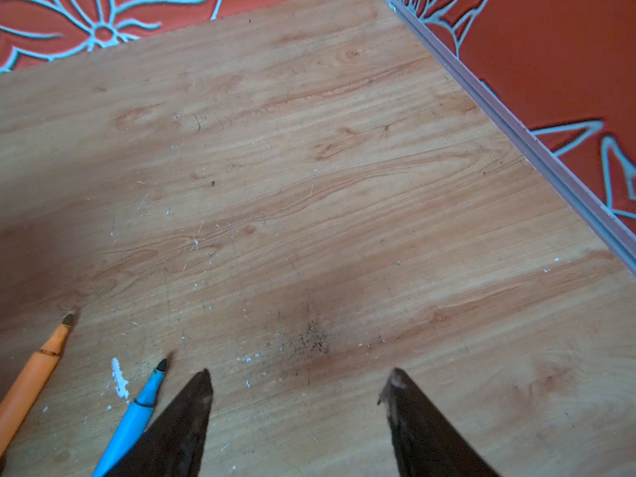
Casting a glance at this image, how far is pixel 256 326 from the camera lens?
0.196m

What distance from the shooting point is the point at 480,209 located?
238 millimetres

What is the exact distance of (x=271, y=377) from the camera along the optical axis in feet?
0.598

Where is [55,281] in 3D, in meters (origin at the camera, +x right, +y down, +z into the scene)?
(-0.220, 0.033, 0.209)

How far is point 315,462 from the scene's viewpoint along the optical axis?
164 millimetres

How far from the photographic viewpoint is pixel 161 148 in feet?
0.881

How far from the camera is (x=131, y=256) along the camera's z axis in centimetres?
21.8

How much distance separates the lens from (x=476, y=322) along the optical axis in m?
0.199

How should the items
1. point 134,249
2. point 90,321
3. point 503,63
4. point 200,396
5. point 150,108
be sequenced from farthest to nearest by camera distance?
1. point 503,63
2. point 150,108
3. point 134,249
4. point 90,321
5. point 200,396

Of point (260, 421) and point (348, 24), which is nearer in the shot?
point (260, 421)

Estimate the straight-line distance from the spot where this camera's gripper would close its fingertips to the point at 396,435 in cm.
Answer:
3.5

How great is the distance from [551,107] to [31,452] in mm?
533

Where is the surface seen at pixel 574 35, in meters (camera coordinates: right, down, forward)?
(0.246, -0.184, 0.270)

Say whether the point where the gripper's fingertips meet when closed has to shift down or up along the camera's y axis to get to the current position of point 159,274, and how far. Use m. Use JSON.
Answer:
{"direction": "up", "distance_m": 0.021}

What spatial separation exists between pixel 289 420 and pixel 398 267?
127 mm

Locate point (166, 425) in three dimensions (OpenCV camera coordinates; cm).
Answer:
(-3.9, 4.5, 6.7)

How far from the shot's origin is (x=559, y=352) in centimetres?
19.2

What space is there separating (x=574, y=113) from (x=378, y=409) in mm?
338

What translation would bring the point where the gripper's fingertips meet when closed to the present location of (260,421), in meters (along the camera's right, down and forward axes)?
(-0.029, 0.062, 0.076)

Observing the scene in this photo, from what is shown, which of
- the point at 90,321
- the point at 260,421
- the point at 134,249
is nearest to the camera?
the point at 260,421

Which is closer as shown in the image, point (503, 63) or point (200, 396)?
point (200, 396)

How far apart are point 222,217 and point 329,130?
138 millimetres

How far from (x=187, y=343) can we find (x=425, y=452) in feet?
0.564

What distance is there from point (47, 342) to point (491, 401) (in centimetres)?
31.3

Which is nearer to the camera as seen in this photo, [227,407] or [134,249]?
[227,407]

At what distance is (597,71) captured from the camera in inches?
10.43

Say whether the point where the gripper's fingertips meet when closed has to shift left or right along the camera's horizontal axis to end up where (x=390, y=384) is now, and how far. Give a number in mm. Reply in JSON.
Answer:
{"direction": "right", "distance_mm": 33}
